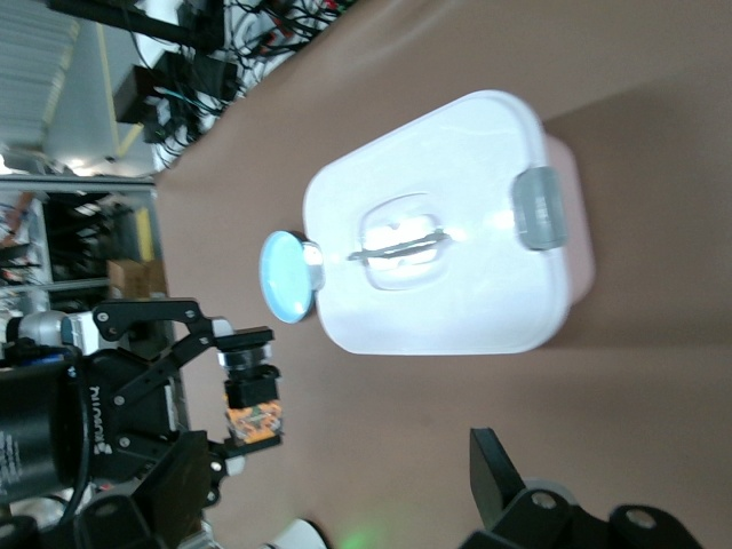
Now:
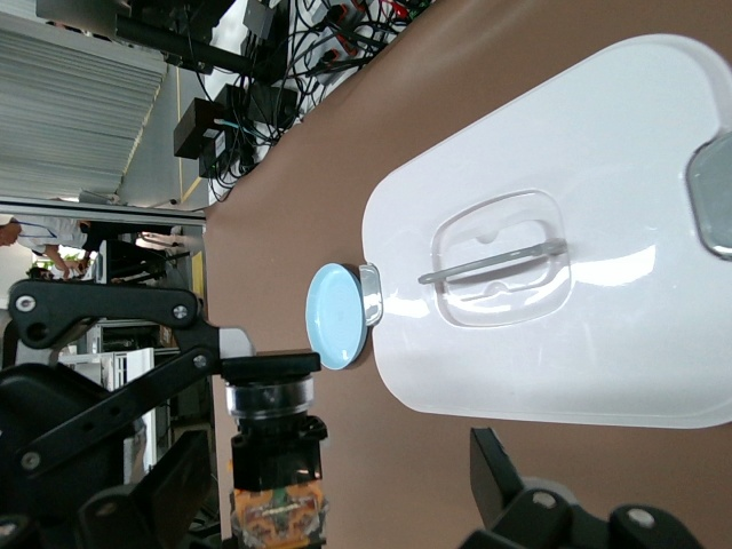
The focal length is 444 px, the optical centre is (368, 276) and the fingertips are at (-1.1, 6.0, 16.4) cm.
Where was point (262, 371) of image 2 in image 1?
[240, 342]
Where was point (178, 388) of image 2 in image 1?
[192, 356]
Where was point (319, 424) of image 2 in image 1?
[276, 370]
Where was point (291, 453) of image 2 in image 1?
[260, 387]
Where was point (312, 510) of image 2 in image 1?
[275, 417]
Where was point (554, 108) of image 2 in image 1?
[435, 134]
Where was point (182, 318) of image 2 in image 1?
[192, 317]
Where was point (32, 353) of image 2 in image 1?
[107, 343]
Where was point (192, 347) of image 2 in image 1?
[198, 332]
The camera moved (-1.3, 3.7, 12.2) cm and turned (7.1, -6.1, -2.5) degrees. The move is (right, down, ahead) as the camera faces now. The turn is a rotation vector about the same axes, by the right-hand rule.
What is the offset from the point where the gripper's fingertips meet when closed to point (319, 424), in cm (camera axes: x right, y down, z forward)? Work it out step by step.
Same point in image 1: (276, 370)
Lens distortion: small
Without the rotation = (276, 370) rotated by (-7.1, 6.1, 2.5) degrees = (317, 424)
Shift in x = 317 − 319 = -2 px, too small to triangulate
Estimated depth ≈ 16.9 cm
Right of the camera = (x − centre x) × depth ÷ focal length = (319 − 368) × 16.9 ÷ 444 = -1.9 cm
Down from the camera = (y − centre y) × depth ÷ focal length = (424 − 276) × 16.9 ÷ 444 = 5.6 cm
From the fingertips = (right, down, depth) − fingertips = (-1.9, 5.6, 16.9) − (-1.1, 6.0, 16.4) = (-0.8, -0.4, 0.5) cm
Between the fingers? maybe
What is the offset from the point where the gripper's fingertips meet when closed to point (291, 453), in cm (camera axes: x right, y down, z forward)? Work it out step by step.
Same point in image 1: (260, 387)
Lens distortion: small, but the point shifts too little to triangulate reliably
Estimated depth ≈ 15.8 cm
Right of the camera = (x − centre x) × depth ÷ focal length = (291 − 368) × 15.8 ÷ 444 = -2.7 cm
Down from the camera = (y − centre y) × depth ÷ focal length = (453 − 276) × 15.8 ÷ 444 = 6.3 cm
From the fingertips = (right, down, depth) − fingertips = (-2.7, 6.3, 15.8) − (-1.1, 6.0, 16.4) = (-1.6, 0.3, -0.6) cm
Between the fingers? yes
